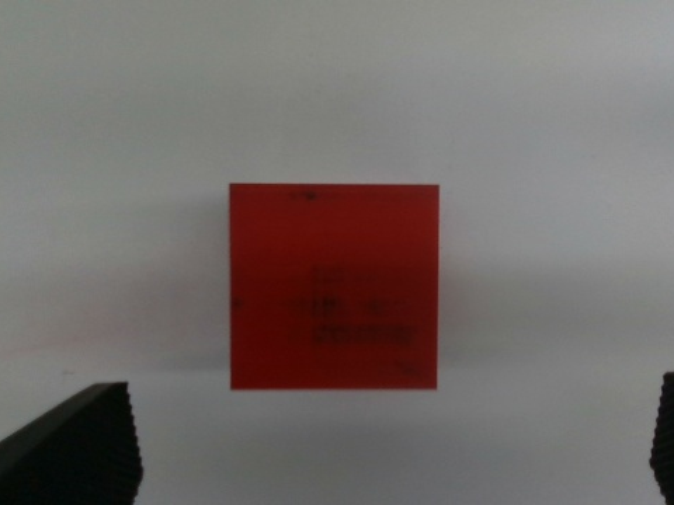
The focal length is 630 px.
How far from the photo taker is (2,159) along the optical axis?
0.208 metres

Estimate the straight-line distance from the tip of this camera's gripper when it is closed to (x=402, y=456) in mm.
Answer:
102

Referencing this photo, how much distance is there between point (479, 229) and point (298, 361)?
82 mm

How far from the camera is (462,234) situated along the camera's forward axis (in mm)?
203

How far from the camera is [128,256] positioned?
0.210m

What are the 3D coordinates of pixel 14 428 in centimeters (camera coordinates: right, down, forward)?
(-10.6, 5.8, 21.8)

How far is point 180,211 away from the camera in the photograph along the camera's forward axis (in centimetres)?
20.8

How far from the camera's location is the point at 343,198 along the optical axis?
15.1 cm

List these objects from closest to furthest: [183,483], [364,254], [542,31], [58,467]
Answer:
[58,467] → [364,254] → [542,31] → [183,483]

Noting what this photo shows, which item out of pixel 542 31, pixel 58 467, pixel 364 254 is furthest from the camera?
pixel 542 31

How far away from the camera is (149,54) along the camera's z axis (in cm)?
20.3

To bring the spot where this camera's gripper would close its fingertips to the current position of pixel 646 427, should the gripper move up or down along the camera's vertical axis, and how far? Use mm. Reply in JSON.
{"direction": "down", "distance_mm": 27}

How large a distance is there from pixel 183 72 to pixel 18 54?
2.00 inches

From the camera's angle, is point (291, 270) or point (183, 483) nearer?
point (291, 270)

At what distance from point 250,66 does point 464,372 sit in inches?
4.73

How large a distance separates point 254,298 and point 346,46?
9.2cm

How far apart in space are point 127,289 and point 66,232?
0.026 m

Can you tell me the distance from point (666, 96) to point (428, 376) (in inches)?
4.78

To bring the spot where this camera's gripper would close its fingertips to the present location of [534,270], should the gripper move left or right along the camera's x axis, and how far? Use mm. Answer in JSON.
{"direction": "right", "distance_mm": 50}

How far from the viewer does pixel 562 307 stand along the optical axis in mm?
204

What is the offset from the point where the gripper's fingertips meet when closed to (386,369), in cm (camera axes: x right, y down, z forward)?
(-0.2, -0.3, 3.4)

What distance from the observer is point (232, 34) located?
201 millimetres

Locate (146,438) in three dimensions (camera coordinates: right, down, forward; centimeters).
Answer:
(-6.3, 6.2, 21.6)

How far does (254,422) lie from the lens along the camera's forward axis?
0.214 m

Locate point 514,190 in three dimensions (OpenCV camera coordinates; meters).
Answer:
(0.057, -0.020, 0.201)

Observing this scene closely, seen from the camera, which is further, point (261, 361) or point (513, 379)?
point (513, 379)

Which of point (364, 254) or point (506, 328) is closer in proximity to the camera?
point (364, 254)
